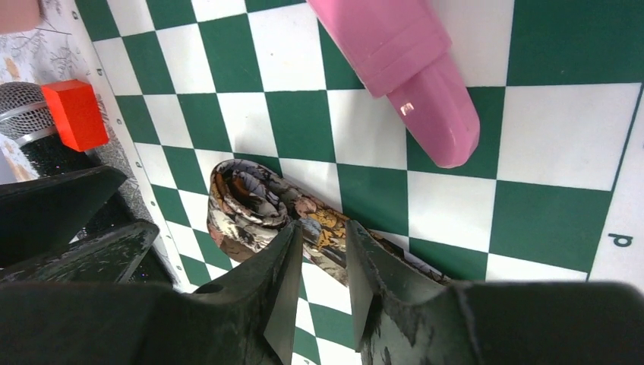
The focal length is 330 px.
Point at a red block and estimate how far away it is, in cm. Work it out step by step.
Pixel: (70, 98)
Opposite edges: (65, 81), (87, 149)
Size in the image = √((87 - 65)² + (149 - 81)²) = 71 px
Physical size ≈ 5.4 cm
Distance from the camera = focal length · physical size / size in the image = 330 · 5.4 / 71 = 25.1 cm
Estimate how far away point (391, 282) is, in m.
0.078
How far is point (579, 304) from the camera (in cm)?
3.2
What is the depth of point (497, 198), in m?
0.136
